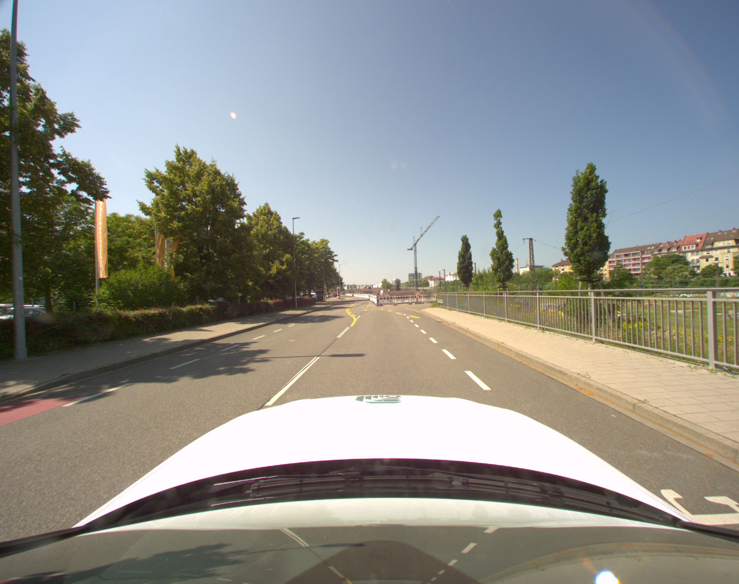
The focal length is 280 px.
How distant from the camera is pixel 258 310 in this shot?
21.4m

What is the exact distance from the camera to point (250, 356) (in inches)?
285

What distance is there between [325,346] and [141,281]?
443 inches

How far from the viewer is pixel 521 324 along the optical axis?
10.7 meters

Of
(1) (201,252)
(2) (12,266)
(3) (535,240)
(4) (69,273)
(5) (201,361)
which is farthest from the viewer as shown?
(3) (535,240)

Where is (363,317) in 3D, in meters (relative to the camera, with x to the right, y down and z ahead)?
(-0.74, 1.70, 17.62)

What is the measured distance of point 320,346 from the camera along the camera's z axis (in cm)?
826

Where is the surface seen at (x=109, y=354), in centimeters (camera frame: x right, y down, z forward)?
(-719, 172, 751)

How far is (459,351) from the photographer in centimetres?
698

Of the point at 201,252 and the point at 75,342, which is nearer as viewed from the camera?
the point at 75,342

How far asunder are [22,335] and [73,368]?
2579 mm

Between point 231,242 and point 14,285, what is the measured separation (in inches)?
443

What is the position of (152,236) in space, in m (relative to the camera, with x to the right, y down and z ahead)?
(-13.34, -3.22, 16.64)

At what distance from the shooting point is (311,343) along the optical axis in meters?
8.82

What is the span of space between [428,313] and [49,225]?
17.5 m

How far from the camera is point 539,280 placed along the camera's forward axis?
1845 inches

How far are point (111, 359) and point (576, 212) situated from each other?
1471 cm

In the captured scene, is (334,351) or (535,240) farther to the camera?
(535,240)

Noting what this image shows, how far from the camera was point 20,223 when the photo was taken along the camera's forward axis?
23.2 feet

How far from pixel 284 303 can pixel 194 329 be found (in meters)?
15.3

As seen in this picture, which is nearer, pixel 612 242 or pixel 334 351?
pixel 334 351

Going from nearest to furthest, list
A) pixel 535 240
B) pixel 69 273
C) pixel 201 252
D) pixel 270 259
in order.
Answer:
1. pixel 69 273
2. pixel 201 252
3. pixel 270 259
4. pixel 535 240

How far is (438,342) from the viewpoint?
8.27 meters
